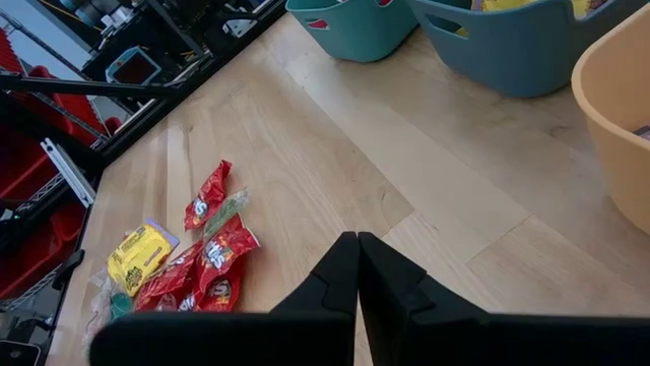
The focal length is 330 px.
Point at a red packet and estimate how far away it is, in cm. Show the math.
Location: (201, 207)
Edge pixels: (186, 230), (230, 170)
Apparent size = √((230 - 186)² + (230 - 170)²) = 74 px
True size ≈ 8.4 cm
Depth = focal length × true size / apparent size = 330 × 8.4 / 74 = 37.5 cm
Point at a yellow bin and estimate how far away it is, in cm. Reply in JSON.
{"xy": [610, 79], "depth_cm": 14.1}
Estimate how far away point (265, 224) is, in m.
0.304
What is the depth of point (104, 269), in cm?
41.7
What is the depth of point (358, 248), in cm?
9.0
